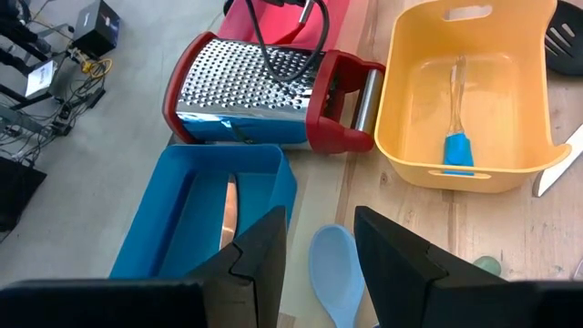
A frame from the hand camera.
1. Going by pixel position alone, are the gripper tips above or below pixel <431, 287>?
above
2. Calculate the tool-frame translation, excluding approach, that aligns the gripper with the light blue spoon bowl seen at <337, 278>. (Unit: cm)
right: 3.3 centimetres and down: 15.0 centimetres
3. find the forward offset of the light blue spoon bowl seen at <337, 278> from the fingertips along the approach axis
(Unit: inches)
5.6 inches
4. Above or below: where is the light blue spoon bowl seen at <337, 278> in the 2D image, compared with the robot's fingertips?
below
